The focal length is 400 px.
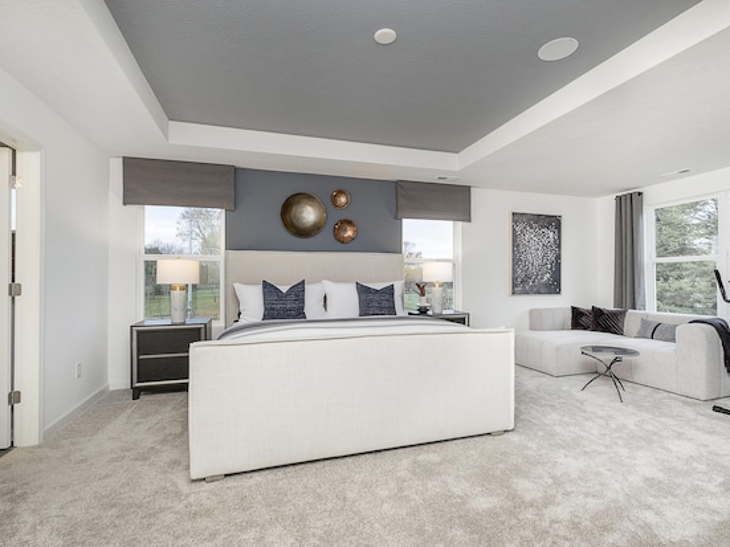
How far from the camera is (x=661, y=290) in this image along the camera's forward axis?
535 cm

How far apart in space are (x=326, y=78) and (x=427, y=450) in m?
2.70

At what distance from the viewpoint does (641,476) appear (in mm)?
2157

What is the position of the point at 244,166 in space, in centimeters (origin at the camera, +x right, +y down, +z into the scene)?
(-135, -121, 449)

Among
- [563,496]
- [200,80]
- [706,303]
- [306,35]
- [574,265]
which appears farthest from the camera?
[574,265]

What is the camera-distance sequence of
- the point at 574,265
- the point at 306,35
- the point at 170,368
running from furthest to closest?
the point at 574,265 → the point at 170,368 → the point at 306,35

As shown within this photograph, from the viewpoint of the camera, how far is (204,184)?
433 cm

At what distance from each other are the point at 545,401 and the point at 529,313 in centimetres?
240

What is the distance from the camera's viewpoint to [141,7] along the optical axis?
2180mm

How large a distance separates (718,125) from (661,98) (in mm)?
980

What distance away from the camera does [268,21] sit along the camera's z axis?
7.58 feet

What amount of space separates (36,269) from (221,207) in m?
1.89

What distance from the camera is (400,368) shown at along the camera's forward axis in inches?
97.5

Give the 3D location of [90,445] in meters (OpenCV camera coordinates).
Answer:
(-1.83, 1.15, 2.70)

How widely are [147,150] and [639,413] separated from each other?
5.00 metres

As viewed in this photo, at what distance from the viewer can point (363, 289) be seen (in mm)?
4396

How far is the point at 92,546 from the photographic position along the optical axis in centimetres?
166

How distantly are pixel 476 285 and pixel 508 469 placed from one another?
11.5 feet

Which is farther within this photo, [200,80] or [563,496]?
[200,80]

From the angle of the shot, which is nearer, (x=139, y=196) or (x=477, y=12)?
(x=477, y=12)

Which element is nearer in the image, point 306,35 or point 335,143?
point 306,35

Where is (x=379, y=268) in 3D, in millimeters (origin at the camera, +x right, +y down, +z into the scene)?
(185, -67, 4938)

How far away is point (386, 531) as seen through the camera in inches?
67.5
